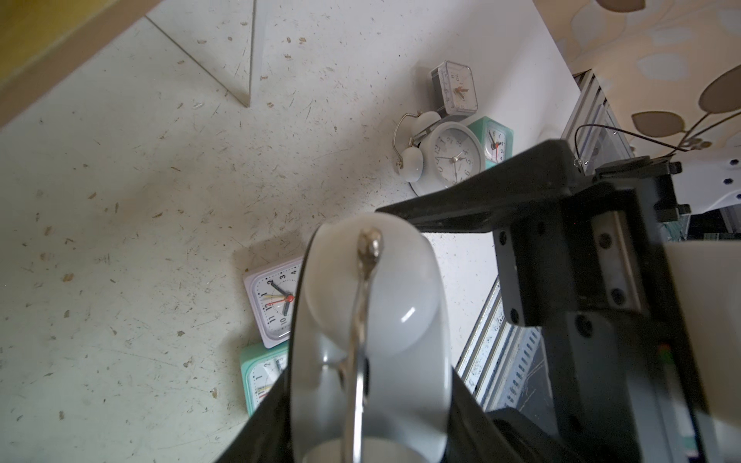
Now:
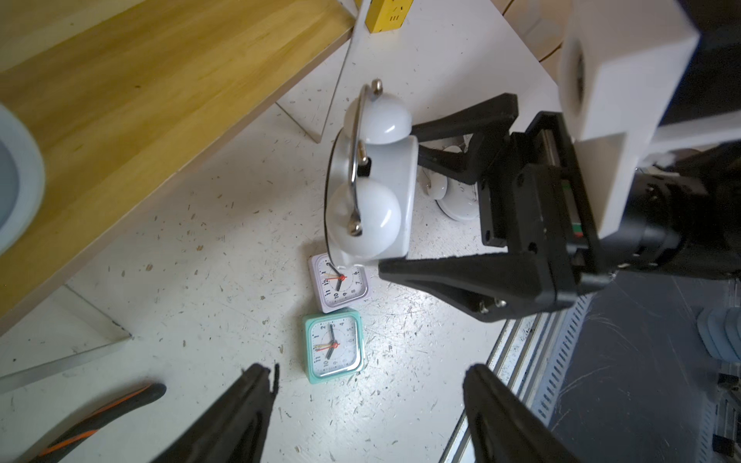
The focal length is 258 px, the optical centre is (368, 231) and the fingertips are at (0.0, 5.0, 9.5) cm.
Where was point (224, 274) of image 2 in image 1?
[116, 311]
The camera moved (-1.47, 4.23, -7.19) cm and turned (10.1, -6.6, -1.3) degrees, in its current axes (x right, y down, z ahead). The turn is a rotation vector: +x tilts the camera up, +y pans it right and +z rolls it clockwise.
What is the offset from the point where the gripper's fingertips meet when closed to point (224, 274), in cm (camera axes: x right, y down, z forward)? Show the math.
Same point in image 1: (116, 311)
Lens distortion: small
Corrected for the turn = (116, 311) rotated by (-10.1, 6.6, 1.3) degrees = (152, 348)
Disparity in y = 348 − 274 = 74 px
Pixels from centre = 348 − 231 = 117 px
Depth = (focal length × move down − pixels from centre × move ahead) ÷ disparity = (258 × 4.23 − 117 × (-7.19)) ÷ 74 = (1091.34 − (-841.23)) ÷ 74 = 1932.57 ÷ 74 = 26.1 cm
Right of the camera ≈ -14.6 cm
Down from the camera ≈ 4.1 cm
From the fingertips = (right, down, depth) − fingertips = (-14.6, 4.1, 26.1) − (0.0, 5.0, 9.5) = (-14.6, -0.9, 16.6) cm
Would the fingertips close on that exact spot? no
